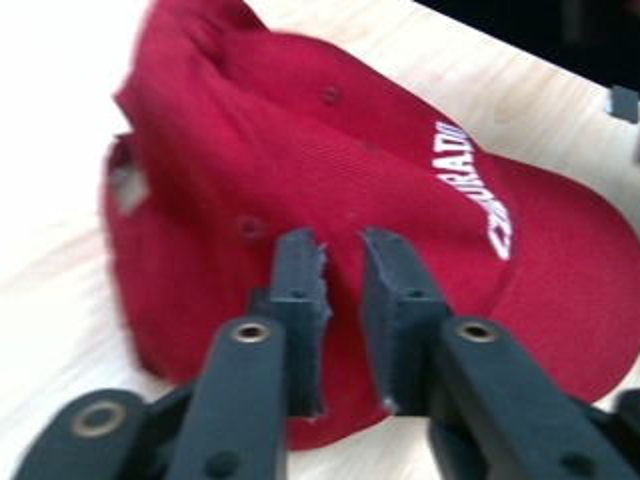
Input: depth of the spot at pixel x=597, y=91
Report lengths in centimeters. Number only.
Output: 36.0
Input: Give the pixel coordinates of a red cloth. Not visible? Then just say "null".
Output: x=371, y=181
